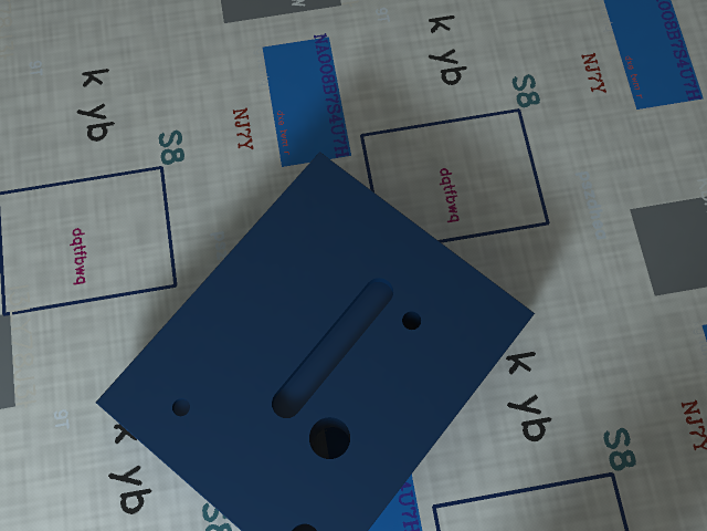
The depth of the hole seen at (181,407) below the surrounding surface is 4 millimetres.
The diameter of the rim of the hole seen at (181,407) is 9 millimetres.
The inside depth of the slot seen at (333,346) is 8 millimetres.
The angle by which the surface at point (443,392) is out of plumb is 90°.
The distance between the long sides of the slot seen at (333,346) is 15 millimetres.
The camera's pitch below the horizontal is 73°.
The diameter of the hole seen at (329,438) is 21 millimetres.
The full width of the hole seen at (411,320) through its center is 10 millimetres.
